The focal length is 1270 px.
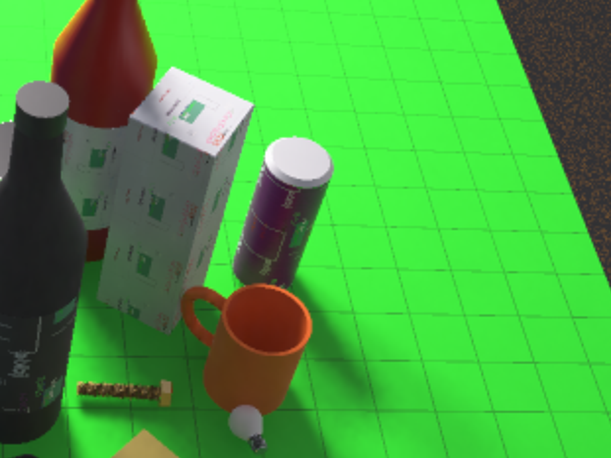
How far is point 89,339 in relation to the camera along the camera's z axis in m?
0.973

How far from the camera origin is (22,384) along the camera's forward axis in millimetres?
839

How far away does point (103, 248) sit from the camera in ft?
3.348

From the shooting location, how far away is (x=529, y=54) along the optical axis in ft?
8.642

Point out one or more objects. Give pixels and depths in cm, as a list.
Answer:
- mug (260, 329): 98.3 cm

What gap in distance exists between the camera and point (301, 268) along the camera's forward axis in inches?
42.38

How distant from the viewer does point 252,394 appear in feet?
3.079

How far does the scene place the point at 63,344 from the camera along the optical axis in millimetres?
836
